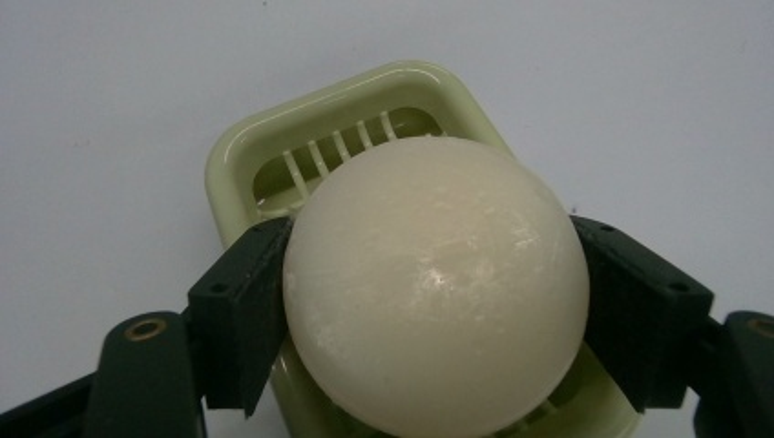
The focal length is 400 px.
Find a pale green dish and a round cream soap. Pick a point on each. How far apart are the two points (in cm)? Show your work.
Pale green dish: pixel (407, 99), depth ≈ 13.1 cm
Round cream soap: pixel (437, 278), depth ≈ 7.0 cm
Gap in the image plane ≈ 5.0 cm
Depth gap = 13.1 − 7.0 = 6.1 cm
Distance = √(gap in the image plane² + depth gap²) = √(5.0² + 6.1²) = 7.9 cm
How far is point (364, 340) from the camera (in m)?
0.069
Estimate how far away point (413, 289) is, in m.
0.070
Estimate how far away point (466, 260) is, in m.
0.071
